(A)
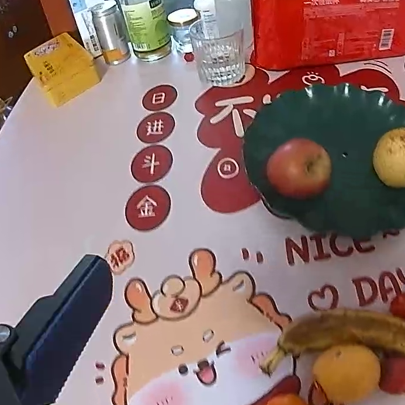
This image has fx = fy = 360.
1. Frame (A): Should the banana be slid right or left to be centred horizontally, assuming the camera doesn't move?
left
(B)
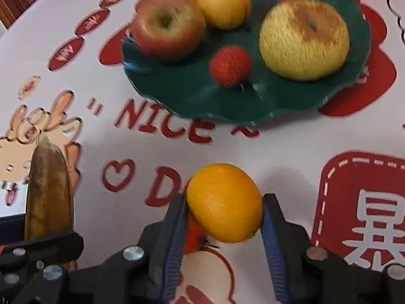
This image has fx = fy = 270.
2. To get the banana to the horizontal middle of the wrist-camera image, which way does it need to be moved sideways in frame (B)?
right
